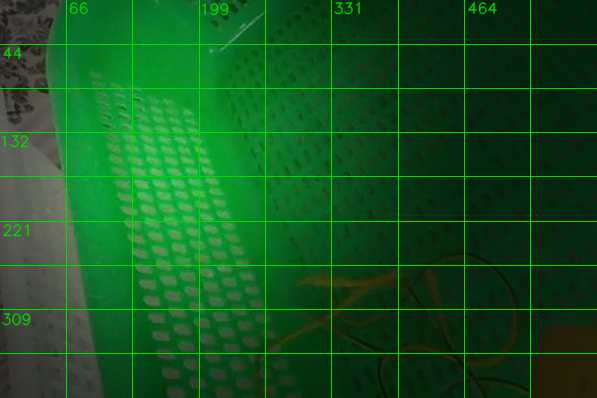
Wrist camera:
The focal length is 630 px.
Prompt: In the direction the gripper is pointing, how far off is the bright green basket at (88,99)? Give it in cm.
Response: Something like 21.3 cm.

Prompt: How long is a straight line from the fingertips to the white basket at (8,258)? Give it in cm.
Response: Around 20.0 cm, I'd say.

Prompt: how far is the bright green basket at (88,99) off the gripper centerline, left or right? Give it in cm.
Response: From here, 6.6 cm left.

